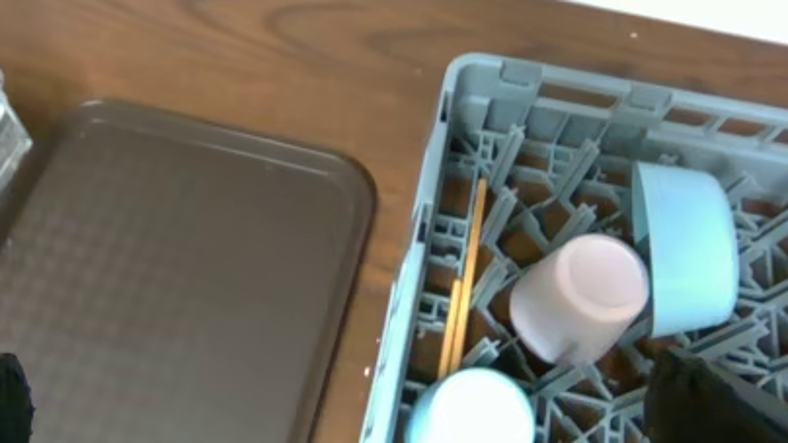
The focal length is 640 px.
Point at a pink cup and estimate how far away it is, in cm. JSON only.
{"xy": [582, 293], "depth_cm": 37.9}
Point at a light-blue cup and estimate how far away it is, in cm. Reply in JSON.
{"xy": [681, 207], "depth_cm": 38.2}
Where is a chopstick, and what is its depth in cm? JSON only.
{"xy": [459, 295], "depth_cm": 46.8}
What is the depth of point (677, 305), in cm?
37.9
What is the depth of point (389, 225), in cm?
52.3
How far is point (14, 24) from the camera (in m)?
0.641
